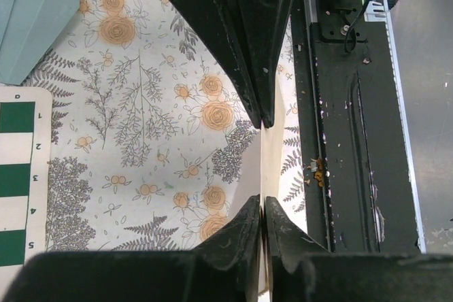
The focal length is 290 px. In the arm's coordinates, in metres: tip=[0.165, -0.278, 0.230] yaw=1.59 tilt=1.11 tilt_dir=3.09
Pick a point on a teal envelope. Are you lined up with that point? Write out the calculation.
Teal envelope: pixel (21, 25)
Going straight down, the gripper lands at: (238, 221)
Offset right in the picture ≈ -0.275 m
Offset up in the picture ≈ 0.234 m
Picture right, in the arm's axes = (cos(yaw), sin(yaw)) = (cos(1.59), sin(1.59)) = (-0.019, 1.000)
Picture up, in the arm's axes = (-sin(yaw), cos(yaw)) = (-1.000, -0.019)
Move = offset right · picture right + offset up · picture up = -0.275 · (-0.019, 1.000) + 0.234 · (-1.000, -0.019) = (-0.229, -0.279) m
Goal = tip + move = (0.165, -0.278) + (-0.229, -0.279) = (-0.064, -0.557) m
Distance to move = √((-0.229)² + (-0.279)²) = 0.361 m
Lined up (within 0.02 m)? 0.361 ≥ 0.02, so no
